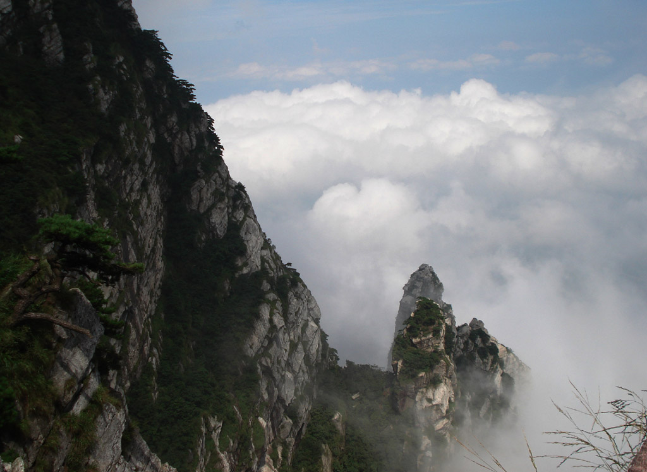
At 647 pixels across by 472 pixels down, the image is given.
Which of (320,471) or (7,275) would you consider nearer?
(7,275)

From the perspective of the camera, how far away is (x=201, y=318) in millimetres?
76938

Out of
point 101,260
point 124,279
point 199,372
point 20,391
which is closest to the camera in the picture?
point 20,391

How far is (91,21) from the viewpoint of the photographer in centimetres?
6500

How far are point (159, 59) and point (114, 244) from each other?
6729cm

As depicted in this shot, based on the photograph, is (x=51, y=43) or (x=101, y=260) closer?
(x=101, y=260)

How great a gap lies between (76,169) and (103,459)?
123ft

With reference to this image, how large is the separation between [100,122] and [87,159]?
7582mm

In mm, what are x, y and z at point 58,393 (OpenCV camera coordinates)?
(-12733, 7573, 21766)

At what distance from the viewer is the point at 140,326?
61.7 meters

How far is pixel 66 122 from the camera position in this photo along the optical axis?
180 feet

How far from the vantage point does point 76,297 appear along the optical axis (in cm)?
2428

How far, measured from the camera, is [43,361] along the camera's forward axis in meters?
21.4

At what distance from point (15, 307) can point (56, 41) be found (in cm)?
5234

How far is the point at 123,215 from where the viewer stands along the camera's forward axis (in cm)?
5981

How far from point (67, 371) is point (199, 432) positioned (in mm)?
41681

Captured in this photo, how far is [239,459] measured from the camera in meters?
65.1

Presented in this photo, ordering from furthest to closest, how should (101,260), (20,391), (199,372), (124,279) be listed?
(199,372) → (124,279) → (101,260) → (20,391)

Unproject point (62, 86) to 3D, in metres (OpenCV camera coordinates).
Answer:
(-33.22, -19.05, 57.75)

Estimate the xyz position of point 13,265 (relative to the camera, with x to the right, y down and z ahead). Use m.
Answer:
(-16.15, 1.53, 23.61)

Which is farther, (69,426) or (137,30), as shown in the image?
(137,30)

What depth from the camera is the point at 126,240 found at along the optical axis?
58.9m

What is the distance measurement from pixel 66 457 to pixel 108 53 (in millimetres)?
60575
